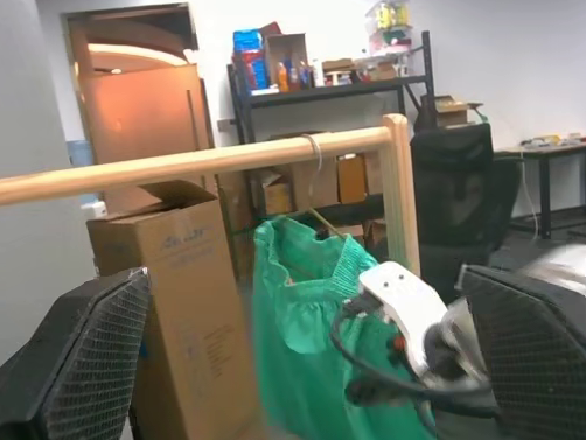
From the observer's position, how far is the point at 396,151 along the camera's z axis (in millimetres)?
493

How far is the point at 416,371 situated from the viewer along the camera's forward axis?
336 millimetres

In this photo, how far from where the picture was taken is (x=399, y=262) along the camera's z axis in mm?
502

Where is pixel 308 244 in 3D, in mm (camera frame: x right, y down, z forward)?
(19, 31, 574)

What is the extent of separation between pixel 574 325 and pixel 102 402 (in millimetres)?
76

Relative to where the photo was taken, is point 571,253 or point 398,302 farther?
point 398,302

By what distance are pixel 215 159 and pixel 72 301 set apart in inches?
16.07

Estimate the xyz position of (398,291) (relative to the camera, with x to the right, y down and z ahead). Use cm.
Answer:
(8.5, 5.8, 37.5)

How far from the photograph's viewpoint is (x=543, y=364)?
0.076 metres

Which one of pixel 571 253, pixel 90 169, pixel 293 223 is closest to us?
pixel 571 253

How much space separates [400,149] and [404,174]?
0.086 ft

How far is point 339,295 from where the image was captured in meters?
0.492

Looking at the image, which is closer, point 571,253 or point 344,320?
point 571,253

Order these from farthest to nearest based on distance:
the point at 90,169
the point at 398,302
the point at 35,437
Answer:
1. the point at 90,169
2. the point at 398,302
3. the point at 35,437

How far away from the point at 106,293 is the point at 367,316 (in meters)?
0.360

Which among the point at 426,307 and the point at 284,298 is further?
the point at 284,298

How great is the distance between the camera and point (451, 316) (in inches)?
12.80

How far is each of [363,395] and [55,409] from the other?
34.7 centimetres

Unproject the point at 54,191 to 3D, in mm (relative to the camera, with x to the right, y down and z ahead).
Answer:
(-240, -28, 450)

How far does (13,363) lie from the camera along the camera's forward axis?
6.3 cm

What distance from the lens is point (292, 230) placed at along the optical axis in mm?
593

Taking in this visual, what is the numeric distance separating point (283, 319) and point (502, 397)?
0.434 metres

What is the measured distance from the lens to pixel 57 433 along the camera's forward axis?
0.195 ft
